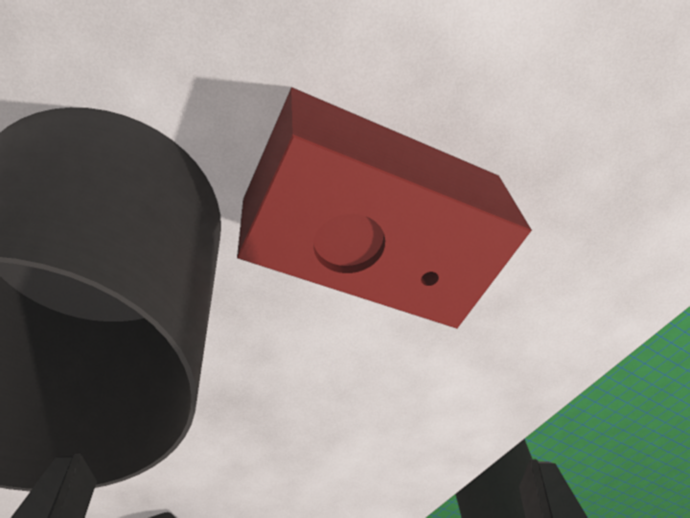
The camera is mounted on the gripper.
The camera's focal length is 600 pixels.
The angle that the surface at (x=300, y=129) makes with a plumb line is 0 degrees.
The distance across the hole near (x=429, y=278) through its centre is 0.6 cm.
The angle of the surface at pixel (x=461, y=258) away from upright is 90 degrees.
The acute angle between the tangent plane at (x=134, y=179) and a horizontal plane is 90 degrees.
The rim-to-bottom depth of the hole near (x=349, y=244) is 0.4 cm.
